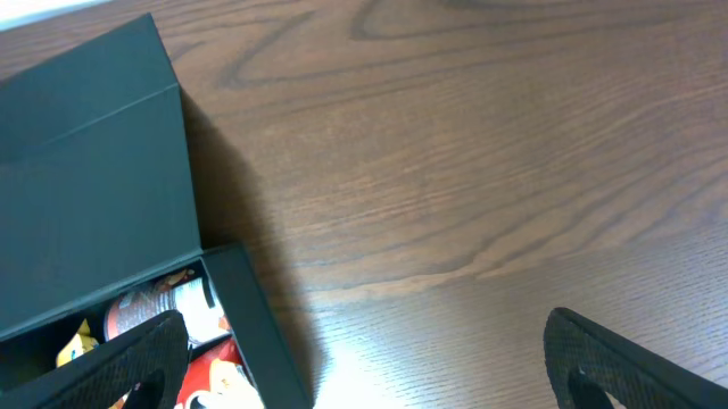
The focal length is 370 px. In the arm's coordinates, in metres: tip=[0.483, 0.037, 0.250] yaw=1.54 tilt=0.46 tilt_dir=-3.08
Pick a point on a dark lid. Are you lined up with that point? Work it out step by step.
Dark lid: at (99, 219)
Where the gripper would land: (374, 247)
Error right in the picture: about -0.238 m
Error up in the picture: about 0.025 m
Picture right, in the arm's axes = (cos(yaw), sin(yaw)) = (cos(1.54), sin(1.54)) = (0.031, 1.000)
Picture up, in the arm's axes = (-sin(yaw), cos(yaw)) = (-1.000, 0.031)
Move = error right * picture right + error up * picture up = -0.238 * (0.031, 1.000) + 0.025 * (-1.000, 0.031) = (-0.032, -0.237) m
New position = tip + move = (0.483, 0.037) + (-0.032, -0.237) = (0.451, -0.200) m
Distance to move = sqrt((-0.032)^2 + (-0.237)^2) = 0.239 m
Lined up (within 0.02 m)? 0.239 >= 0.02, so no
